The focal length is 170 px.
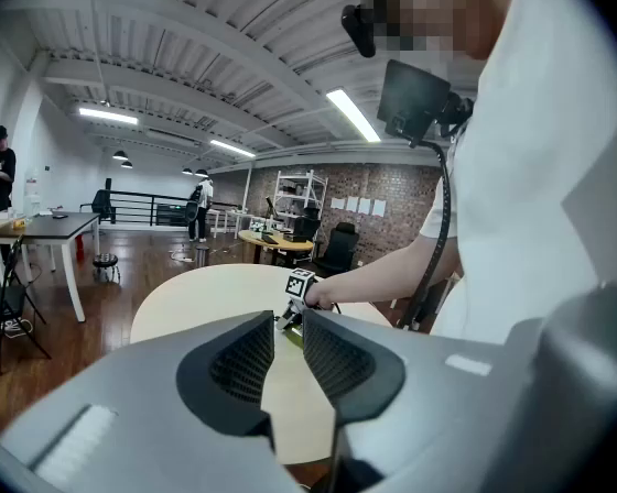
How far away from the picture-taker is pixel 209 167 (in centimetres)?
378.1

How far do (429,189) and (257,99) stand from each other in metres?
2.627

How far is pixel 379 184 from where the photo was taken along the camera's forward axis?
2227 mm

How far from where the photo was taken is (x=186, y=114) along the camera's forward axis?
77.44 inches

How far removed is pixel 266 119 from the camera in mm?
2243

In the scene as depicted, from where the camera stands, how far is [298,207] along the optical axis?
2829 millimetres

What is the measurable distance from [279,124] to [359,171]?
1538 mm

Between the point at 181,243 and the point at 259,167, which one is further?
the point at 259,167

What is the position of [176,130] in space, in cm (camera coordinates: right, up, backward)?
(-253.0, 224.6, -222.0)

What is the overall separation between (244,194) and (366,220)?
2736 millimetres

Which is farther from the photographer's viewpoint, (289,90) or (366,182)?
(366,182)

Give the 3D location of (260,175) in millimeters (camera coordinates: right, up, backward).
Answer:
(-1054, 1582, -3407)

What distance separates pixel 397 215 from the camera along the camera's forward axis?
214.1 centimetres

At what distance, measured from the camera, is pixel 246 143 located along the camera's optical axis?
10.178ft

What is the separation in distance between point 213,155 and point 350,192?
3439 millimetres

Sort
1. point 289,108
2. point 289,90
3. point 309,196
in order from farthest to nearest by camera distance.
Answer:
point 309,196 → point 289,108 → point 289,90

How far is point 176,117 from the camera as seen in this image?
1.980m

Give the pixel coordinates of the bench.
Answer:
(197,285)
